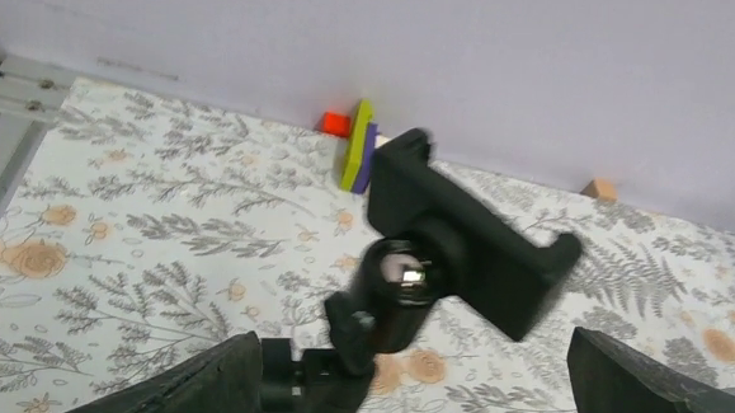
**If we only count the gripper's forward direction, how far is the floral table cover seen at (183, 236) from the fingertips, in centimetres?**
18.7

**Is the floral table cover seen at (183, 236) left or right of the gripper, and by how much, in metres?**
0.168 to the left

